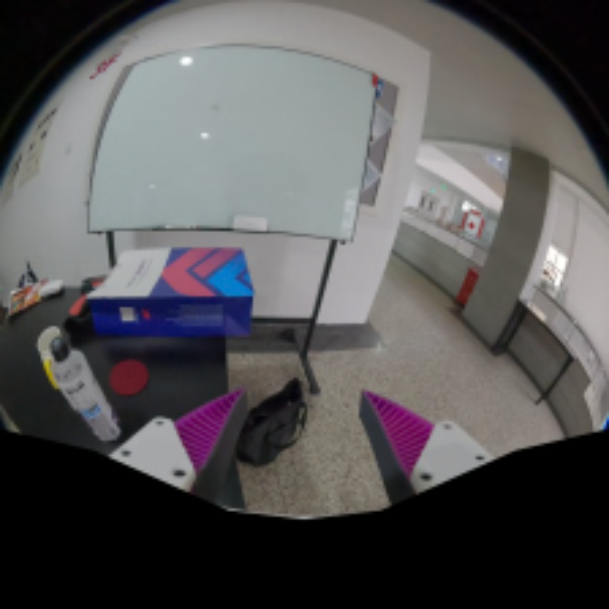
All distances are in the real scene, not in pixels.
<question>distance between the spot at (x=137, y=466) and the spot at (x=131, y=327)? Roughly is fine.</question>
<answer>around 506 mm</answer>
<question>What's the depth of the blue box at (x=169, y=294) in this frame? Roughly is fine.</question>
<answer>around 439 mm</answer>
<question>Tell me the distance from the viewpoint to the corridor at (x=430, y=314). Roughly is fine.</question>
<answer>around 2708 mm</answer>
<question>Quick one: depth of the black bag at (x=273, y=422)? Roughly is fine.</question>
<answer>around 932 mm</answer>
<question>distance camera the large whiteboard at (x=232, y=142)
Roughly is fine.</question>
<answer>around 718 mm</answer>
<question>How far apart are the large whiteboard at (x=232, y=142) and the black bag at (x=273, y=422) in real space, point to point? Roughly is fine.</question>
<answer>around 1154 mm</answer>
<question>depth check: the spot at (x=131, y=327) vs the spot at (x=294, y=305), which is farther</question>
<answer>the spot at (x=294, y=305)</answer>
